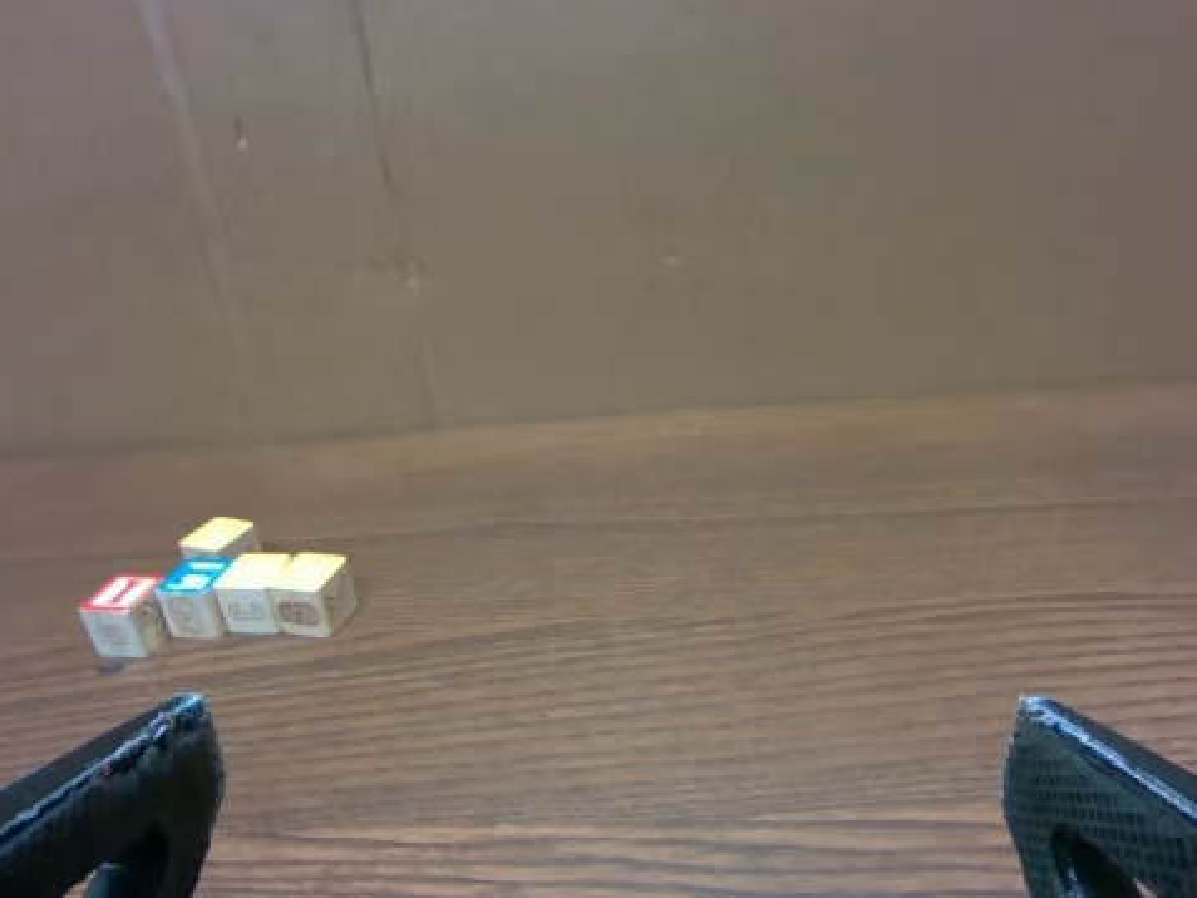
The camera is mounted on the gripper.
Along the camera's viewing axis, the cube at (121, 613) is sixteen inches out.
